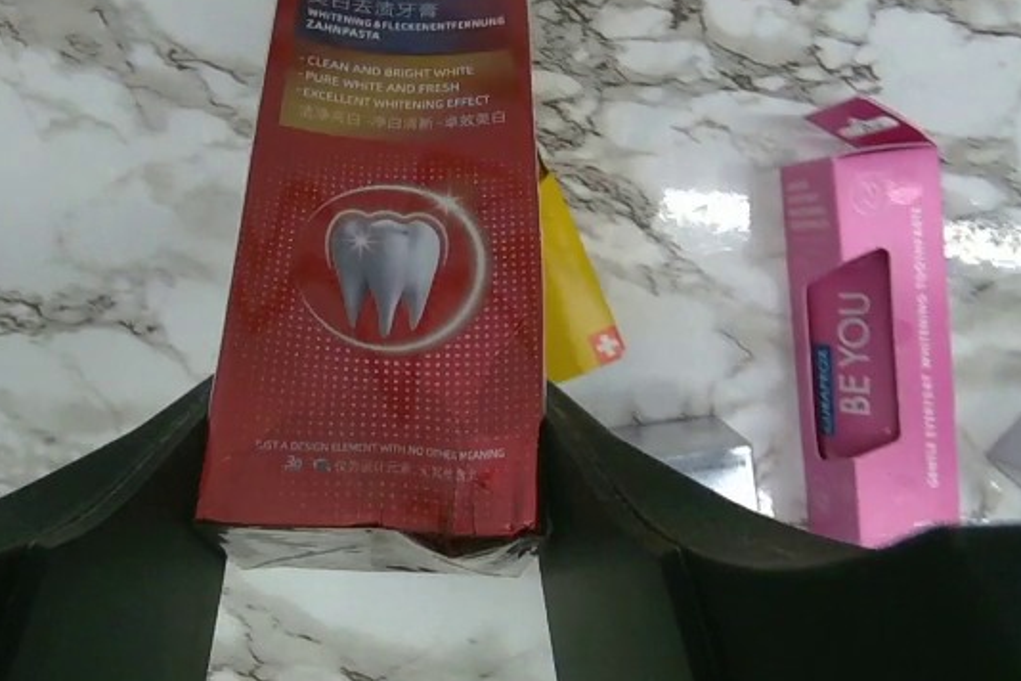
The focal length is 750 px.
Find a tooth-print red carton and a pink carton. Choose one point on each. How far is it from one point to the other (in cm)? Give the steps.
Tooth-print red carton: pixel (381, 383), depth ≈ 12.1 cm
Pink carton: pixel (865, 207), depth ≈ 22.8 cm
Difference across the image ≈ 14.9 cm
Depth difference = 22.8 - 12.1 = 10.7 cm
Total distance = √(difference across the image² + depth difference²) = √(14.9² + 10.7²) = 18.3 cm
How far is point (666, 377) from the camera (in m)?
0.273
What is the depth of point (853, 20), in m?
0.260
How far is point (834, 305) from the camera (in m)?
0.249
